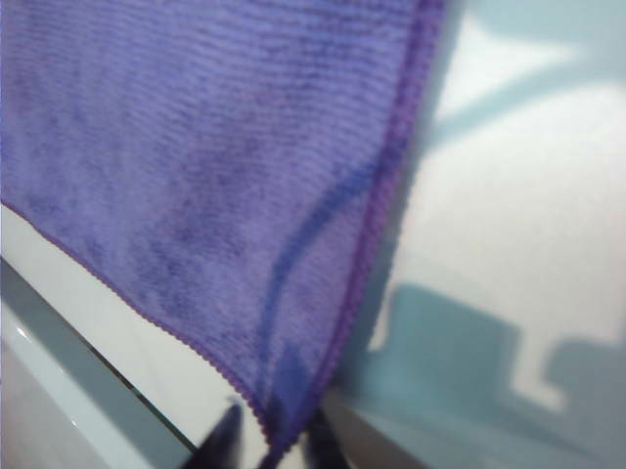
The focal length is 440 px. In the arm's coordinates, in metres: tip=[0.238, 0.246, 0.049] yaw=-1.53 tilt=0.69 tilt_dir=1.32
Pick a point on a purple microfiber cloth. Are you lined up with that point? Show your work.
Purple microfiber cloth: at (205, 149)
Where the gripper would land if lowered straight down: (308, 381)
Offset right in the image ≈ -0.026 m
Offset up in the image ≈ 0.051 m
Image right, in the arm's axes = (cos(yaw), sin(yaw)) = (cos(-1.53), sin(-1.53)) = (0.041, -0.999)
Image up, in the arm's axes = (-sin(yaw), cos(yaw)) = (0.999, 0.041)
Move = offset right * image right + offset up * image up = -0.026 * (0.041, -0.999) + 0.051 * (0.999, 0.041) = (0.050, 0.028) m
New position = tip + move = (0.238, 0.246) + (0.050, 0.028) = (0.288, 0.274) m
Distance to move = sqrt(0.050^2 + 0.028^2) = 0.057 m
Lined up (within 0.02 m)? 0.057 >= 0.02, so no
